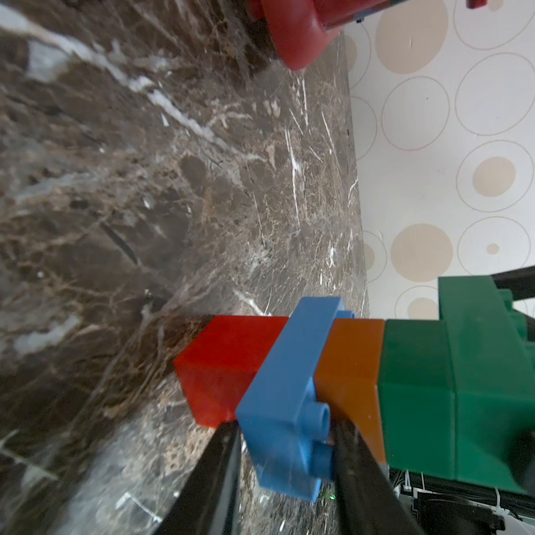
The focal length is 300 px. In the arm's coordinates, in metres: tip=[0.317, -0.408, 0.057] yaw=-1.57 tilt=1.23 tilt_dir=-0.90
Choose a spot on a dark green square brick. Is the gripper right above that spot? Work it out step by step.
Dark green square brick: pixel (416, 393)
Going straight down, the gripper lands at: (283, 437)
Offset right in the image ≈ 0.000 m
Offset up in the image ≈ 0.015 m
Image right, in the arm's axes = (cos(yaw), sin(yaw)) = (cos(-1.57), sin(-1.57)) = (0.001, -1.000)
Image up, in the arm's axes = (-sin(yaw), cos(yaw)) = (1.000, 0.001)
Move = offset right * image right + offset up * image up = 0.000 * (0.001, -1.000) + 0.015 * (1.000, 0.001) = (0.015, 0.000) m
New position = tip + move = (0.317, -0.408) + (0.015, 0.000) = (0.332, -0.408) m
Distance to move = sqrt(0.015^2 + 0.000^2) = 0.015 m
Lined up (within 0.02 m)? 0.015 < 0.02, so yes
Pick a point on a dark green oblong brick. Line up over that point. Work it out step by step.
Dark green oblong brick: pixel (490, 370)
Going straight down, the gripper lands at: (283, 437)
Offset right in the image ≈ 0.006 m
Offset up in the image ≈ 0.021 m
Image right, in the arm's axes = (cos(yaw), sin(yaw)) = (cos(-1.57), sin(-1.57)) = (0.001, -1.000)
Image up, in the arm's axes = (-sin(yaw), cos(yaw)) = (1.000, 0.001)
Move = offset right * image right + offset up * image up = 0.006 * (0.001, -1.000) + 0.021 * (1.000, 0.001) = (0.021, -0.006) m
New position = tip + move = (0.317, -0.408) + (0.021, -0.006) = (0.338, -0.414) m
Distance to move = sqrt(0.021^2 + (-0.006)^2) = 0.022 m
Lined up before moving (within 0.02 m)? 0.022 >= 0.02, so no
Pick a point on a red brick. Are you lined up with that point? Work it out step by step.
Red brick: pixel (225, 365)
Going straight down, the gripper lands at: (283, 437)
Offset right in the image ≈ 0.001 m
Offset up in the image ≈ 0.019 m
Image right, in the arm's axes = (cos(yaw), sin(yaw)) = (cos(-1.57), sin(-1.57)) = (0.001, -1.000)
Image up, in the arm's axes = (-sin(yaw), cos(yaw)) = (1.000, 0.001)
Move = offset right * image right + offset up * image up = 0.001 * (0.001, -1.000) + 0.019 * (1.000, 0.001) = (0.019, -0.001) m
New position = tip + move = (0.317, -0.408) + (0.019, -0.001) = (0.336, -0.409) m
Distance to move = sqrt(0.019^2 + (-0.001)^2) = 0.019 m
Lined up (within 0.02 m)? 0.019 < 0.02, so yes
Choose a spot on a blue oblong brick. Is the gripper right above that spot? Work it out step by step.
Blue oblong brick: pixel (286, 393)
Going straight down, the gripper lands at: (283, 437)
Offset right in the image ≈ -0.009 m
Offset up in the image ≈ 0.014 m
Image right, in the arm's axes = (cos(yaw), sin(yaw)) = (cos(-1.57), sin(-1.57)) = (0.001, -1.000)
Image up, in the arm's axes = (-sin(yaw), cos(yaw)) = (1.000, 0.001)
Move = offset right * image right + offset up * image up = -0.009 * (0.001, -1.000) + 0.014 * (1.000, 0.001) = (0.014, 0.009) m
New position = tip + move = (0.317, -0.408) + (0.014, 0.009) = (0.331, -0.399) m
Distance to move = sqrt(0.014^2 + 0.009^2) = 0.017 m
Lined up (within 0.02 m)? 0.017 < 0.02, so yes
